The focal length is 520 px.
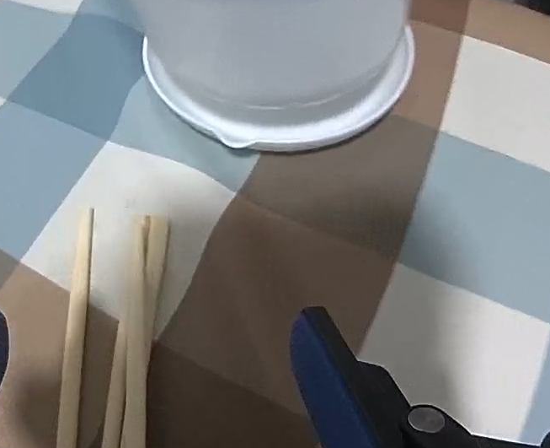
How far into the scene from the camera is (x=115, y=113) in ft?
0.682

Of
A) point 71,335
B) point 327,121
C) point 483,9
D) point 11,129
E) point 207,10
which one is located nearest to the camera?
point 207,10

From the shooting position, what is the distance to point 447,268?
0.570 feet

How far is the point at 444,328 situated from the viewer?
0.164 metres

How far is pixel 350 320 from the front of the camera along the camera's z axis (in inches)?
6.55

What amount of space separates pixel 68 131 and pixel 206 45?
0.084 meters

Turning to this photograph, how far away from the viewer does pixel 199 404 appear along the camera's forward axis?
0.154 metres

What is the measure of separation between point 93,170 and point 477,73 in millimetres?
171

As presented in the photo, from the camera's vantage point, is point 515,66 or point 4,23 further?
point 4,23

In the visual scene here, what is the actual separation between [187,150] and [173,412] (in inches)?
3.88

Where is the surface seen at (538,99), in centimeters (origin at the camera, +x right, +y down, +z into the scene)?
(12.1, -5.1, 20.7)

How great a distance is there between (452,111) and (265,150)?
0.269 ft

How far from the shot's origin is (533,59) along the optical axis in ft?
0.715

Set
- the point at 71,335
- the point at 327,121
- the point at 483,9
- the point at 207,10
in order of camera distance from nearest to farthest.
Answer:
1. the point at 207,10
2. the point at 71,335
3. the point at 327,121
4. the point at 483,9

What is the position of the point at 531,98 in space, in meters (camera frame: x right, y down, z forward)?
(0.117, -0.051, 0.207)

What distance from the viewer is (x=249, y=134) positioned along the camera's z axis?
18.5 cm

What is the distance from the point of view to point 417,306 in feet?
0.551

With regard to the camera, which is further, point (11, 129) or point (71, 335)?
point (11, 129)

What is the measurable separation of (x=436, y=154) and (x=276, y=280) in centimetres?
8.0

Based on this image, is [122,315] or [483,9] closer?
[122,315]

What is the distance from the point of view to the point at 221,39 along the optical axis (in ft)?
0.489

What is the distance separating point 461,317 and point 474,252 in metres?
0.025

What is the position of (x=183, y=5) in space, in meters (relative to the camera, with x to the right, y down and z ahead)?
(-0.025, -0.064, 0.141)
